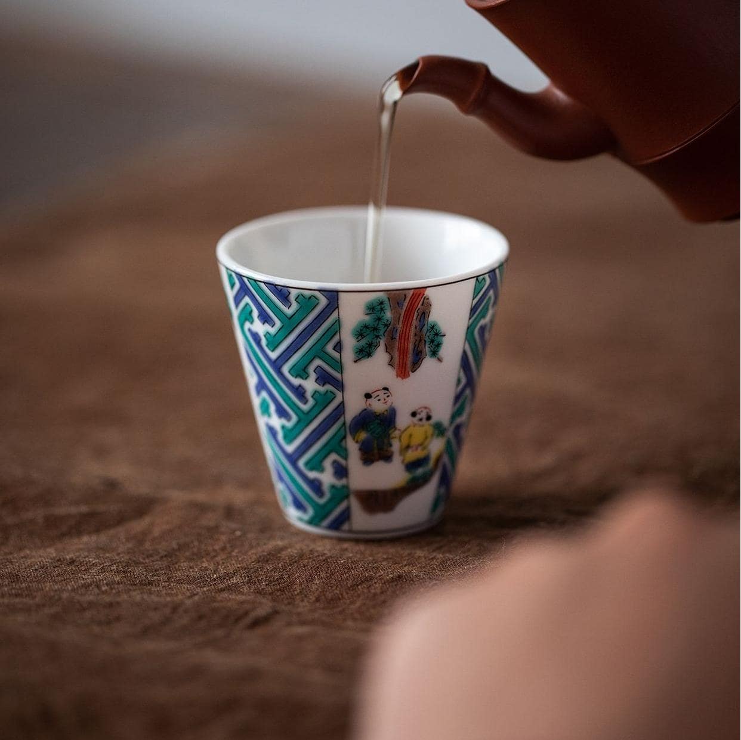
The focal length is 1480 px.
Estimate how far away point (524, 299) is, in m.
0.483
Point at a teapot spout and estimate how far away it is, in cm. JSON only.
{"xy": [512, 107], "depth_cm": 33.0}
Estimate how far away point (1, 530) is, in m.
0.334
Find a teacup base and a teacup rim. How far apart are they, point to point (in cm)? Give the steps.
Teacup base: at (369, 533), depth ≈ 33.8 cm
Teacup rim: at (349, 285), depth ≈ 30.7 cm
Difference across the image ≈ 5.5 cm
Depth difference = 33.8 - 30.7 = 3.1 cm
Straight-line distance = √(difference across the image² + depth difference²) = √(5.5² + 3.1²) = 6.3 cm
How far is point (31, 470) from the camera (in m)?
0.366
